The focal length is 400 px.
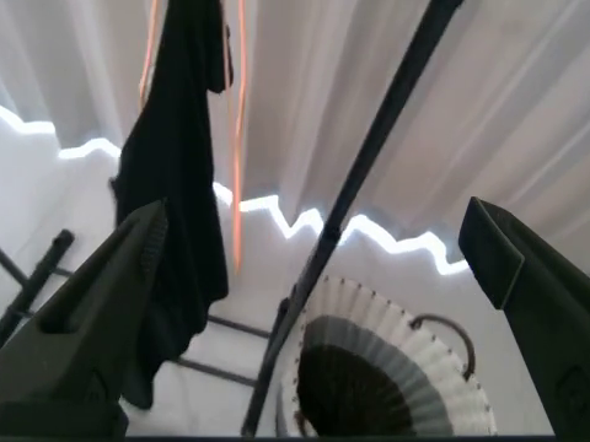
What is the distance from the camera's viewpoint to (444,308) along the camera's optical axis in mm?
1340

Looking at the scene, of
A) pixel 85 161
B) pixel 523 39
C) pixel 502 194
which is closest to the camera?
pixel 523 39

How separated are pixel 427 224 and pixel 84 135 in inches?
47.55

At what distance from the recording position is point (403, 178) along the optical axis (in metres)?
1.171

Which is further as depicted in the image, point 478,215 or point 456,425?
point 456,425

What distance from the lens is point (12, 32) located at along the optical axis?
1.080 m

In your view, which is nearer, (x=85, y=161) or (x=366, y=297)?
(x=366, y=297)

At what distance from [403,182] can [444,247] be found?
334 mm

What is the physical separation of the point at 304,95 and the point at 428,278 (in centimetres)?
76.6

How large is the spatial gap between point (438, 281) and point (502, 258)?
1.287 meters

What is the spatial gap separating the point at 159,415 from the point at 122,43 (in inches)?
39.17

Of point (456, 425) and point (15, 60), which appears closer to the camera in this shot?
point (456, 425)

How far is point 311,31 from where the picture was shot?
0.896 m

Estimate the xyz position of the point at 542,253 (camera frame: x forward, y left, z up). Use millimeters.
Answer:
(160, -100, -13)

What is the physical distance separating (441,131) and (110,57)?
3.042 ft

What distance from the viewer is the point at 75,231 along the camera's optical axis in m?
1.229

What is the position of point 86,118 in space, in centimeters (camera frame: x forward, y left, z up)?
(131.3, 70.3, 34.7)

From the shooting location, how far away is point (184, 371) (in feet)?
3.569

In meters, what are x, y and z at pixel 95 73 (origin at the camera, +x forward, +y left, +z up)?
(1.158, 0.595, 0.441)

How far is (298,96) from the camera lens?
1047 millimetres

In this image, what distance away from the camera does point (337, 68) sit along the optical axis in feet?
3.118

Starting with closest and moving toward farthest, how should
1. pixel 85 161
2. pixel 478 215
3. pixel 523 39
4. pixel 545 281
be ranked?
pixel 545 281 < pixel 478 215 < pixel 523 39 < pixel 85 161

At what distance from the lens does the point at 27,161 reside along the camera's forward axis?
1.303 metres
